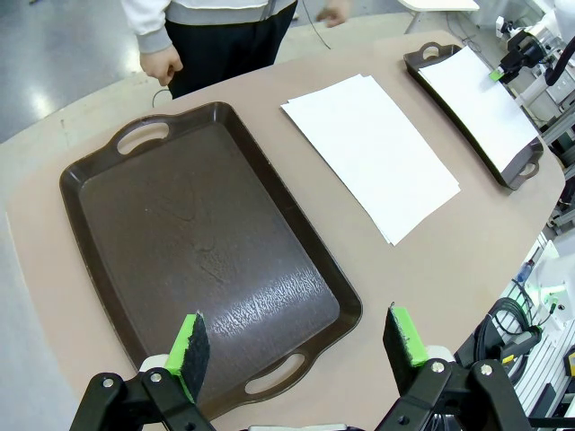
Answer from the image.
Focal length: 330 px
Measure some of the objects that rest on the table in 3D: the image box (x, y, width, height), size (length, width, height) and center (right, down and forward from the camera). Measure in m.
1. brown plastic tray: [60, 102, 302, 316], [0.412, 0.287, 0.023], [-0.117, 0.040, 0.409] m

